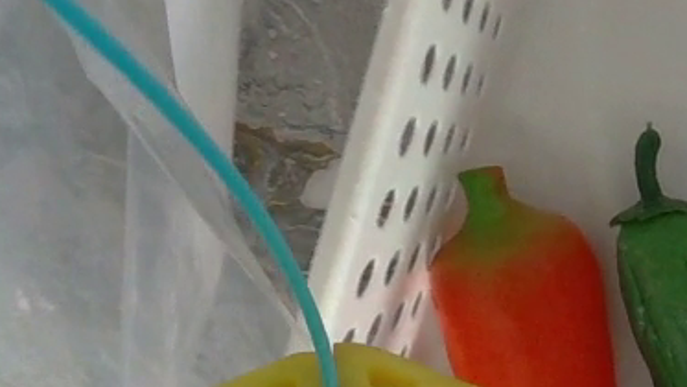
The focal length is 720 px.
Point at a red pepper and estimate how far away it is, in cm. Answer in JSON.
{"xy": [516, 277], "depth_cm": 16.4}
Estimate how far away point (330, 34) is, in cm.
22.2
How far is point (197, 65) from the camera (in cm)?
24.0
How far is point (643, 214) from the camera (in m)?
0.167
